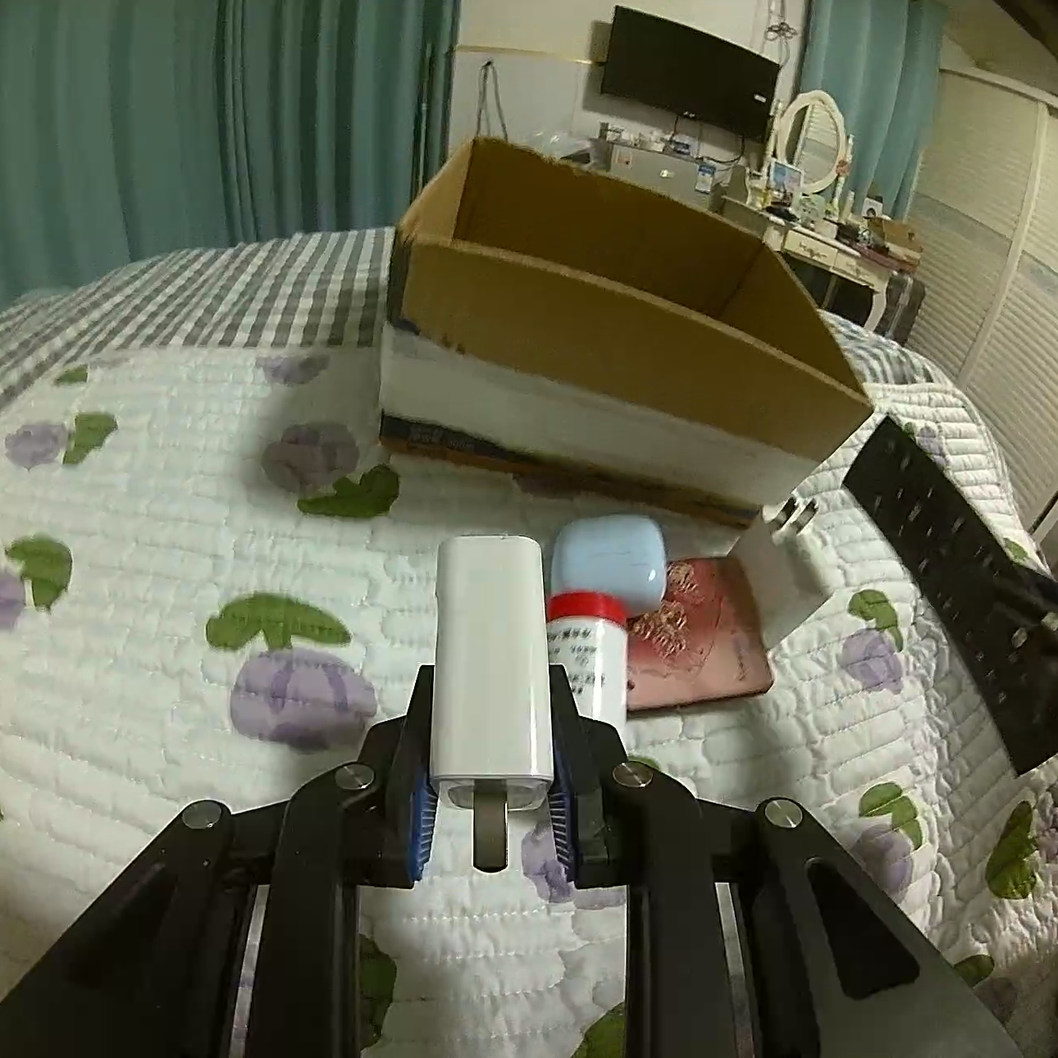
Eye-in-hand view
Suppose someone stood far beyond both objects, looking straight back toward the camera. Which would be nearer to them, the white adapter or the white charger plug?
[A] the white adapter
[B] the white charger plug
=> [A]
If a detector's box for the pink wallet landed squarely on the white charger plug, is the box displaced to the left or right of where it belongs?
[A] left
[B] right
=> [A]
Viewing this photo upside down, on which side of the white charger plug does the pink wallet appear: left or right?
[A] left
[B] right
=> [A]
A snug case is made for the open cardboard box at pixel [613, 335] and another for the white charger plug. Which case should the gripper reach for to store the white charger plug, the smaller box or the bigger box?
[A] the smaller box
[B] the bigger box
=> [A]
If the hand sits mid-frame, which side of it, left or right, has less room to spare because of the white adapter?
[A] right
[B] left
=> [A]
